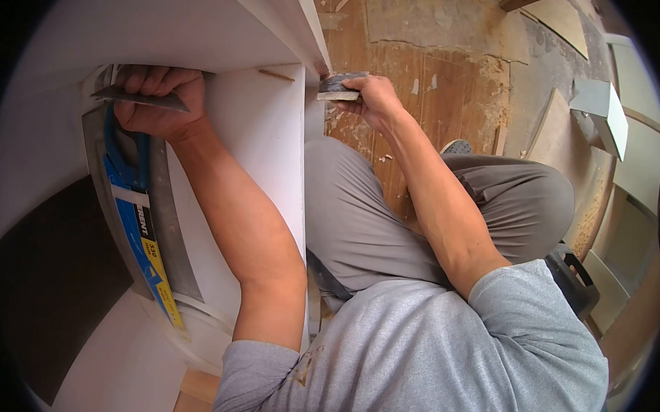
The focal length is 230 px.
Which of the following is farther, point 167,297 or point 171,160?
point 167,297

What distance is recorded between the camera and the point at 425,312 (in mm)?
248

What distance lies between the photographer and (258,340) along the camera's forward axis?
22.4cm

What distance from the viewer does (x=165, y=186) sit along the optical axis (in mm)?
318

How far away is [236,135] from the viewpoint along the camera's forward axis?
27.3 cm

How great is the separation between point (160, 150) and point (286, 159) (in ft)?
0.729

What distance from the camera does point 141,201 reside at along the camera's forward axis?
12.24 inches

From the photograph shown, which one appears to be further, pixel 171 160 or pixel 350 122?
pixel 350 122

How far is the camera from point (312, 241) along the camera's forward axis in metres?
0.453

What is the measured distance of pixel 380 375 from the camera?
0.584 feet

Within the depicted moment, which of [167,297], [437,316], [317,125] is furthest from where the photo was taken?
[317,125]

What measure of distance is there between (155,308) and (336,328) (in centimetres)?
59.4

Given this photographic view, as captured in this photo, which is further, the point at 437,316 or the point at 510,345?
the point at 437,316

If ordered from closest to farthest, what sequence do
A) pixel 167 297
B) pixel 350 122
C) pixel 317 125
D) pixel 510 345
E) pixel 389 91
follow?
pixel 510 345 → pixel 389 91 → pixel 167 297 → pixel 317 125 → pixel 350 122

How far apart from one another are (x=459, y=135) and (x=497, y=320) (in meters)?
0.664

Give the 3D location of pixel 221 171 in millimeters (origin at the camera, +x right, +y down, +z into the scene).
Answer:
(-132, -44, 253)

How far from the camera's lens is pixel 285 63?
0.790 feet

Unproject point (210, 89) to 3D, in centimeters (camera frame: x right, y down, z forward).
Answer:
(-16.1, -15.9, 24.7)

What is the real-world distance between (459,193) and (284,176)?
0.256 metres

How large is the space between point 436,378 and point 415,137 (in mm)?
330

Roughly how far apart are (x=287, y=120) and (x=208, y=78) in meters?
0.135

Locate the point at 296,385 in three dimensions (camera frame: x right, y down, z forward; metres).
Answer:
(-0.035, 0.187, 0.181)

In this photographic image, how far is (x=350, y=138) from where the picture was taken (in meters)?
0.692
